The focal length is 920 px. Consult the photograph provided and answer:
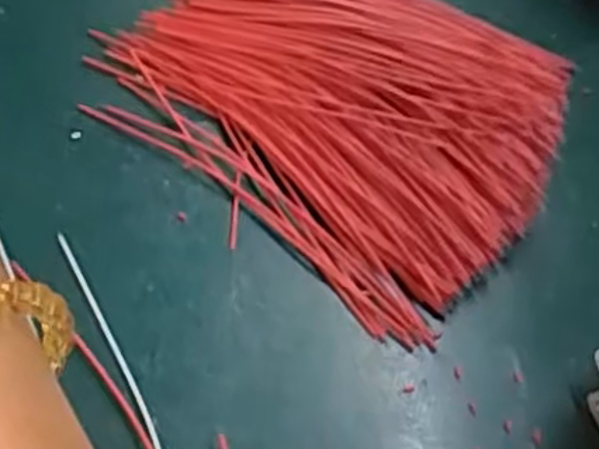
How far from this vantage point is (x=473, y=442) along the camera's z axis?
27.4 centimetres

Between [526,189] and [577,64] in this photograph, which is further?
[577,64]

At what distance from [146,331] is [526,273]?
126mm

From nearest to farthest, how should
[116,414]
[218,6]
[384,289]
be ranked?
[116,414] → [384,289] → [218,6]

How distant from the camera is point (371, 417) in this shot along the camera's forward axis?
27.2 centimetres

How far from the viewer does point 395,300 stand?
29.4 cm

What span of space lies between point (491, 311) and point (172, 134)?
0.402 ft

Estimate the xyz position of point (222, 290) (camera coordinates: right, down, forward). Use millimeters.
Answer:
(-24, 21, 289)

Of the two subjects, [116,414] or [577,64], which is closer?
[116,414]

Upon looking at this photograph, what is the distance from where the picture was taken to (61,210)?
0.972ft

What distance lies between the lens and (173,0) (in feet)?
1.104

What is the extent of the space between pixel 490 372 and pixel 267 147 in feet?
0.338

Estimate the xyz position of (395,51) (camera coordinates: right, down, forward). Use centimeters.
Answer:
(3.4, -6.1, 32.2)

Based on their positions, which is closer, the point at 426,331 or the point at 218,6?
the point at 426,331

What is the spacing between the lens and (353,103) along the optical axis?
31.2cm

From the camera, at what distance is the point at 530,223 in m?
0.309

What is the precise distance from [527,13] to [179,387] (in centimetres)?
26.1

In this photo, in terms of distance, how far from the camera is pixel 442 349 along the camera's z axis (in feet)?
0.951

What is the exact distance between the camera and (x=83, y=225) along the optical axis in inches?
11.64

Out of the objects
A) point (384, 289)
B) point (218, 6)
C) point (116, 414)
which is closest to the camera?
point (116, 414)

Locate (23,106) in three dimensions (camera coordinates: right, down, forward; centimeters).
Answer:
(-9.9, -4.2, 32.0)

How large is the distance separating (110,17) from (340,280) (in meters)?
0.138

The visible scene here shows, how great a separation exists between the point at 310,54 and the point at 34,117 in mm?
100
